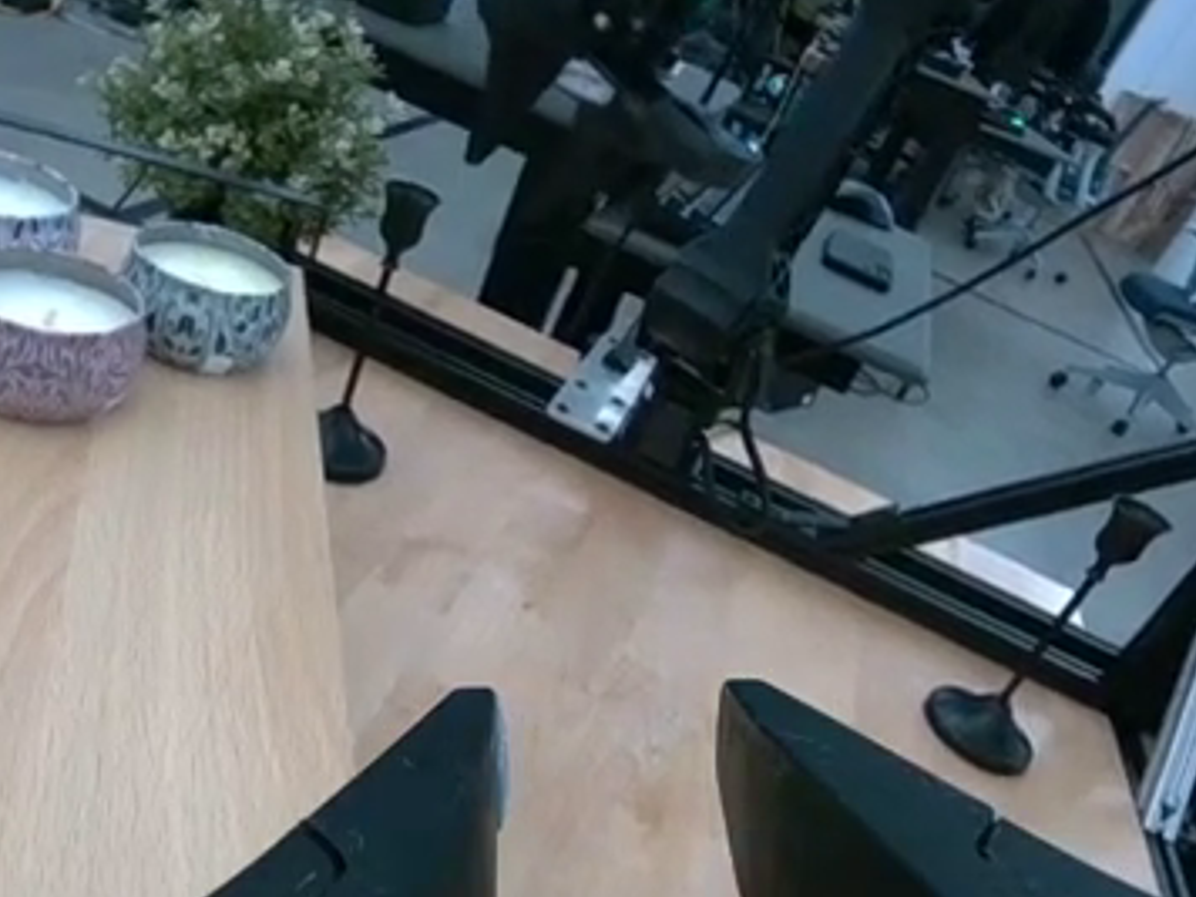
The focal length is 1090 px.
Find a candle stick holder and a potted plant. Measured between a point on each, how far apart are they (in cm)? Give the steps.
Candle stick holder: pixel (972, 717), depth ≈ 65.5 cm
Potted plant: pixel (246, 95), depth ≈ 62.0 cm
Difference across the image ≈ 56.2 cm
Depth difference = 65.5 - 62.0 = 3.5 cm
Distance = √(difference across the image² + depth difference²) = √(56.2² + 3.5²) = 56.3 cm
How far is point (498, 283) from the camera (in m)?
1.119
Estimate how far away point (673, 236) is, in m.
1.029
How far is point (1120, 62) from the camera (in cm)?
463.5
